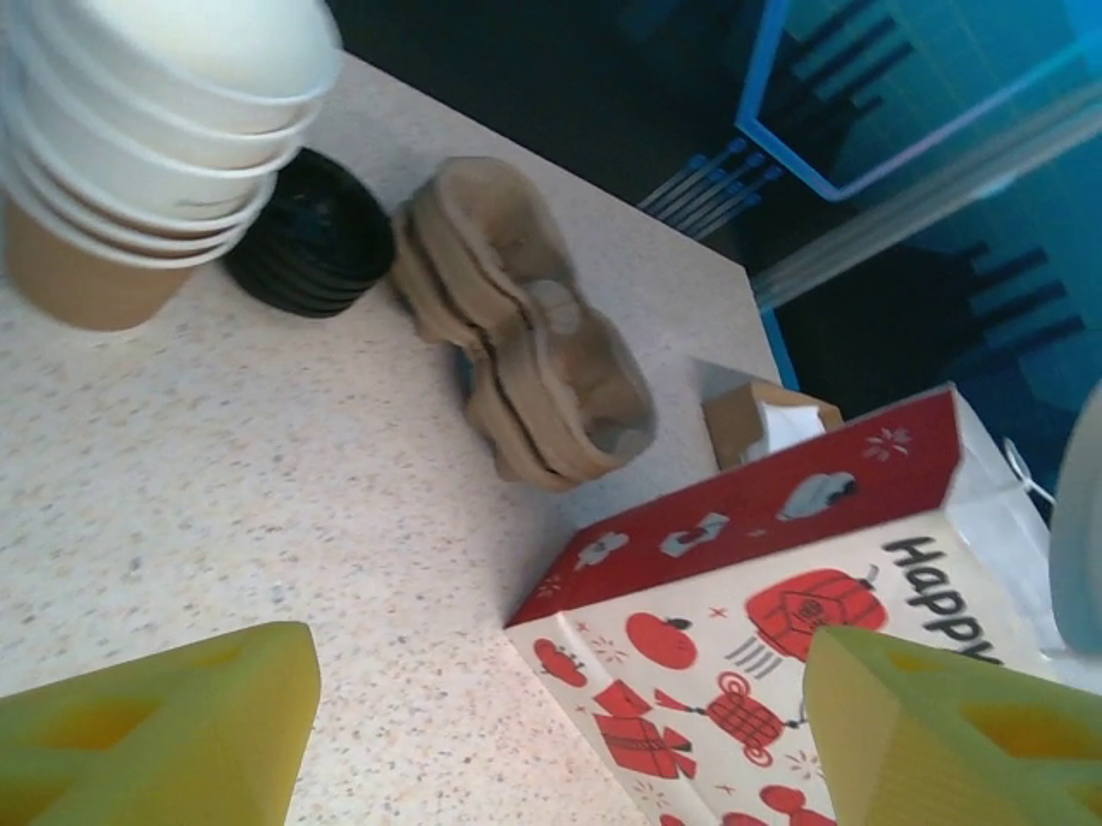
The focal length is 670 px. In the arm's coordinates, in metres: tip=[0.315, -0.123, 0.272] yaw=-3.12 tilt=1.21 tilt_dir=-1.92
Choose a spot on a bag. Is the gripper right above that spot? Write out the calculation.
Bag: pixel (667, 628)
Going straight down, the gripper lands at: (94, 776)
Gap right in the picture: about 0.208 m
Gap up in the picture: about 0.075 m
Picture right, in the arm's axes = (cos(yaw), sin(yaw)) = (cos(-3.12), sin(-3.12)) = (-1.000, -0.022)
Picture up, in the arm's axes = (-sin(yaw), cos(yaw)) = (0.022, -1.000)
Move = gap right * picture right + gap up * picture up = 0.208 * (-1.000, -0.022) + 0.075 * (0.022, -1.000) = (-0.206, -0.080) m
Goal = tip + move = (0.315, -0.123) + (-0.206, -0.080) = (0.109, -0.203) m
Length of the move = sqrt((-0.206)^2 + (-0.080)^2) = 0.221 m
Lined up (within 0.02 m)? 0.221 >= 0.02, so no
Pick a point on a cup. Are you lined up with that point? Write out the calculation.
Cup: pixel (238, 67)
Going straight down, the gripper lands at: (94, 776)
Gap right in the picture: about -0.063 m (measured in the arm's xy plane; from this camera angle, the point appears right of the landing spot)
Gap up in the picture: about 0.192 m
Picture right, in the arm's axes = (cos(yaw), sin(yaw)) = (cos(-3.12), sin(-3.12)) = (-1.000, -0.022)
Picture up, in the arm's axes = (-sin(yaw), cos(yaw)) = (0.022, -1.000)
Move = gap right * picture right + gap up * picture up = -0.063 * (-1.000, -0.022) + 0.192 * (0.022, -1.000) = (0.067, -0.191) m
Goal = tip + move = (0.315, -0.123) + (0.067, -0.191) = (0.382, -0.314) m
Length of the move = sqrt(0.067^2 + (-0.191)^2) = 0.202 m
Lined up (within 0.02 m)? 0.202 >= 0.02, so no
